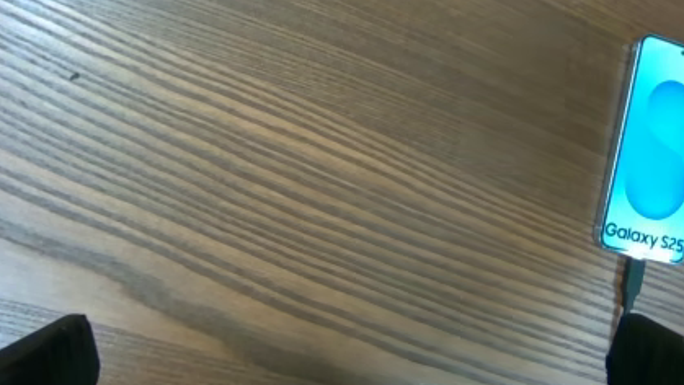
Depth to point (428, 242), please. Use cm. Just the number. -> 32.3
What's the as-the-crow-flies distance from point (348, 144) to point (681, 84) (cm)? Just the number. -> 23.2
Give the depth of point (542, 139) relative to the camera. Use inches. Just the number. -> 13.2
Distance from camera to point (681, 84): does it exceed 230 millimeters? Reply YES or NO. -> YES.
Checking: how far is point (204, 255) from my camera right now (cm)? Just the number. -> 29.6
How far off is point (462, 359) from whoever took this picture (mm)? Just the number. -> 333
